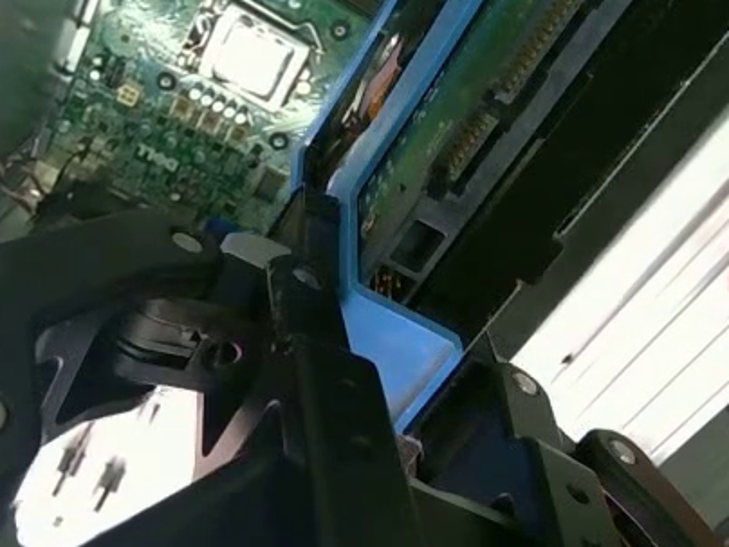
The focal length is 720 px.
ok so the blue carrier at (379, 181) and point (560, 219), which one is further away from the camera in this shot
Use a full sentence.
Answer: Of the blue carrier at (379, 181) and point (560, 219), the camera is farther from the blue carrier at (379, 181).
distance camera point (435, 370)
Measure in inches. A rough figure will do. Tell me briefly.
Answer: The camera is separated from point (435, 370) by 5 in.
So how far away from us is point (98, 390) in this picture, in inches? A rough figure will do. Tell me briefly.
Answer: From the lens, point (98, 390) is about 4 in away.
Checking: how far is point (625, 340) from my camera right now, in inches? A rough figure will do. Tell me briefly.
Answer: The z-distance from the camera to point (625, 340) is 22 in.
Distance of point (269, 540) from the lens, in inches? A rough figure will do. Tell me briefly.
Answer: The camera is separated from point (269, 540) by 3 in.
